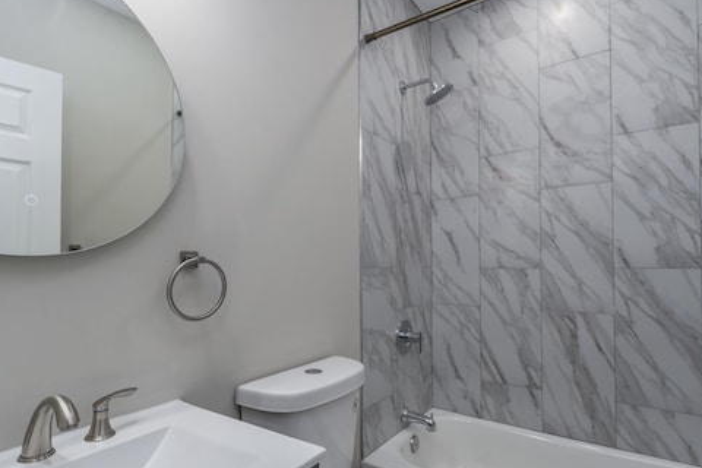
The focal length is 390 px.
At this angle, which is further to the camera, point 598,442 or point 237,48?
point 598,442

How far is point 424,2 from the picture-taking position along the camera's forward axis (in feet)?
7.41

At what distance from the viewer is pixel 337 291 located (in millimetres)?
1547

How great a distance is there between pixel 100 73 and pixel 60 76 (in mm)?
82

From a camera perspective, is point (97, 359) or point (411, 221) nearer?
point (97, 359)

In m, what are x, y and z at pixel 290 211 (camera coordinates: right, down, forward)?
(-0.21, -0.07, 1.35)

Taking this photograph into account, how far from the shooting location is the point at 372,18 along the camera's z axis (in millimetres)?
1874

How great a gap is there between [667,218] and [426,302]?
115 cm

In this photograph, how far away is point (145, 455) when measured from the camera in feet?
2.60

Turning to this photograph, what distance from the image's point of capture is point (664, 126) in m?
1.66

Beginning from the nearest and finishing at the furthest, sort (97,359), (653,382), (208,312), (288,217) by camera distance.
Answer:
1. (97,359)
2. (208,312)
3. (288,217)
4. (653,382)

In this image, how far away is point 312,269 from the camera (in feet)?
4.71

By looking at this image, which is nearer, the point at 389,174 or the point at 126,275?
the point at 126,275

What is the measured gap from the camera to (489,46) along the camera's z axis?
2119mm

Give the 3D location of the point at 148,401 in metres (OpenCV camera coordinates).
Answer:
(-0.48, 0.40, 0.92)

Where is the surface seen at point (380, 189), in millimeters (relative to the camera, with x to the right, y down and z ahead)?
(144, -203, 1849)

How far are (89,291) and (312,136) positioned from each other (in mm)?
891

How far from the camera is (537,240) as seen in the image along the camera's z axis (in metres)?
1.92

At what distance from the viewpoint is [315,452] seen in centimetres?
70

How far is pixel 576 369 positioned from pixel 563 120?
3.88 ft

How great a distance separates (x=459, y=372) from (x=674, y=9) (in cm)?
192

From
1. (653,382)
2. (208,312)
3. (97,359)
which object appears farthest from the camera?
(653,382)

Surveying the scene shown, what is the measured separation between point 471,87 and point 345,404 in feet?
5.83
